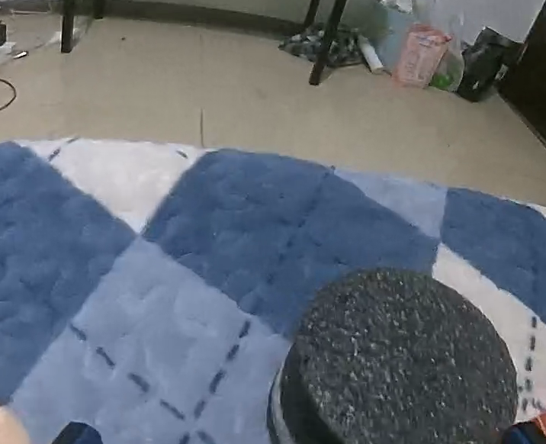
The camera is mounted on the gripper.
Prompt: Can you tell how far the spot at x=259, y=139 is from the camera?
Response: 114.2 cm

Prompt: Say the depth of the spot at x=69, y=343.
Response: 14.5 cm

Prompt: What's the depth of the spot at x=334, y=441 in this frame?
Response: 10.0 cm

